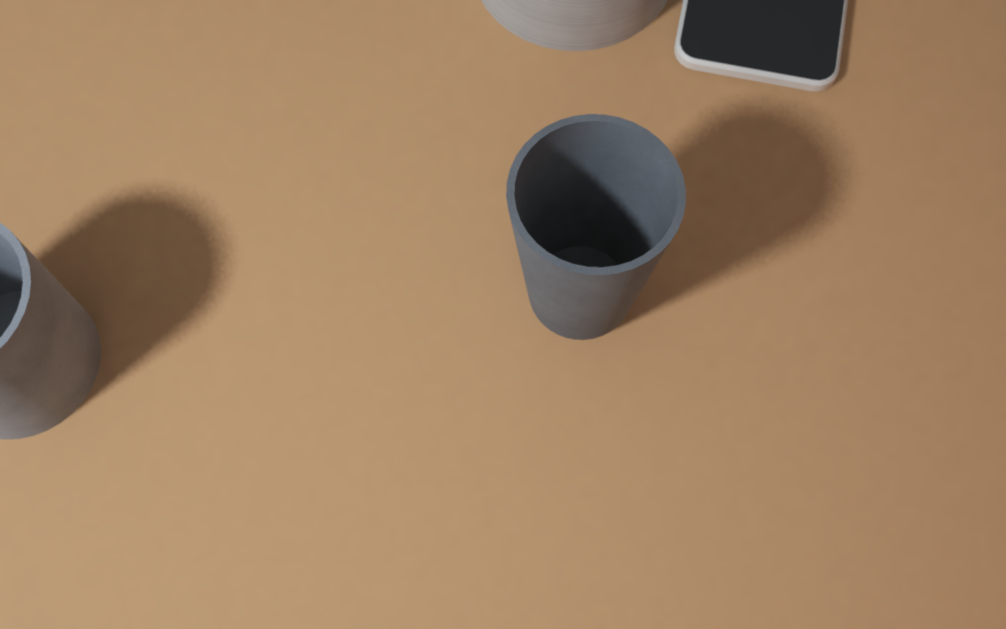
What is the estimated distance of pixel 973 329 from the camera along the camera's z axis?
50.1 cm

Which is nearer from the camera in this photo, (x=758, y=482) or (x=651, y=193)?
(x=651, y=193)

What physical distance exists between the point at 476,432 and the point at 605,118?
0.470 ft

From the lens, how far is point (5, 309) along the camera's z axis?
501 millimetres

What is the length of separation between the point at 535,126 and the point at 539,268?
133 mm

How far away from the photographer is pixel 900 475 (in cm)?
47.8

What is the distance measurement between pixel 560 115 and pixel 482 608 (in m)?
0.228

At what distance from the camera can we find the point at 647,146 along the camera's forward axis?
430mm

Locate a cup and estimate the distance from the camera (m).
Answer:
(592,218), 0.490 m

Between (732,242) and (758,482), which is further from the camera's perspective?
(732,242)

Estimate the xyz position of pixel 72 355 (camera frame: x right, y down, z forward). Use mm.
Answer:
(-175, 17, 467)

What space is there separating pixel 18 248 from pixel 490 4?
9.74 inches

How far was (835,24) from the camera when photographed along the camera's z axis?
0.547 m

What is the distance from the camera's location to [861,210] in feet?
1.711

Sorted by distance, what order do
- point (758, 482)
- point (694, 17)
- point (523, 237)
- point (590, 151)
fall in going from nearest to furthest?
point (523, 237), point (590, 151), point (758, 482), point (694, 17)

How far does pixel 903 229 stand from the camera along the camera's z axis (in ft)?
1.699

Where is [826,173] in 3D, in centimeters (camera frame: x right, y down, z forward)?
(14.8, -6.5, 52.8)

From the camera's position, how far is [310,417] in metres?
0.487
